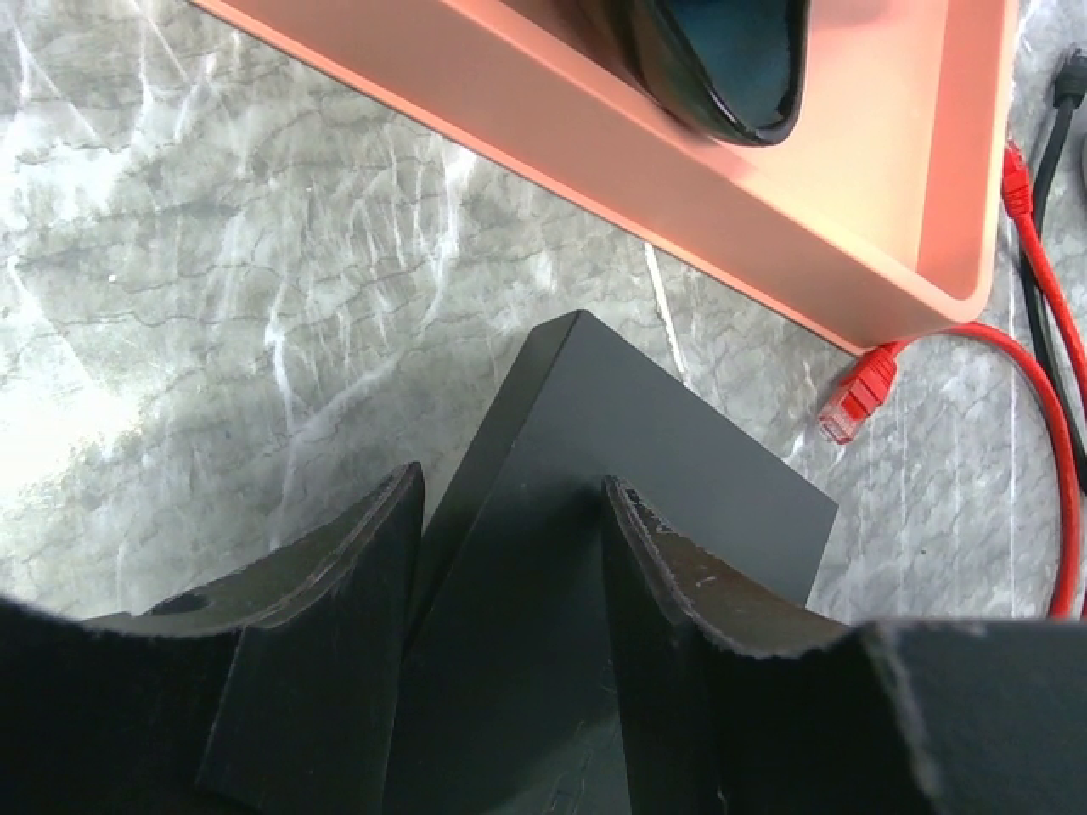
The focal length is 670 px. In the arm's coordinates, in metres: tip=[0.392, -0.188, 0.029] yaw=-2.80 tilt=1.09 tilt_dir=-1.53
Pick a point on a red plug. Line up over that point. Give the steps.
Red plug: at (861, 389)
Spot straight below the gripper: (514, 490)
Gap right in the picture: about 0.120 m
Gap up in the picture: about 0.034 m
Picture right, in the arm's axes = (cos(yaw), sin(yaw)) = (cos(-2.80), sin(-2.80)) = (-0.942, -0.335)
Picture up, in the arm's axes = (-sin(yaw), cos(yaw)) = (0.335, -0.942)
Move = gap right * picture right + gap up * picture up = 0.120 * (-0.942, -0.335) + 0.034 * (0.335, -0.942) = (-0.102, -0.072) m
New position = tip + move = (0.392, -0.188) + (-0.102, -0.072) = (0.290, -0.260) m
Length of the move = sqrt((-0.102)^2 + (-0.072)^2) = 0.125 m
Lined up already (within 0.02 m)? 0.125 >= 0.02, so no
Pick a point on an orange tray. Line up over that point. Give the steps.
Orange tray: at (892, 92)
Spot straight below the gripper: (514, 490)
Gap right in the picture: about 0.143 m
Gap up in the picture: about 0.142 m
Picture right, in the arm's axes = (cos(yaw), sin(yaw)) = (cos(-2.80), sin(-2.80)) = (-0.942, -0.335)
Picture up, in the arm's axes = (-sin(yaw), cos(yaw)) = (0.335, -0.942)
Move = gap right * picture right + gap up * picture up = 0.143 * (-0.942, -0.335) + 0.142 * (0.335, -0.942) = (-0.087, -0.182) m
New position = tip + move = (0.392, -0.188) + (-0.087, -0.182) = (0.305, -0.370) m
Length of the move = sqrt((-0.087)^2 + (-0.182)^2) = 0.202 m
Lined up already (within 0.02 m)? 0.202 >= 0.02, so no
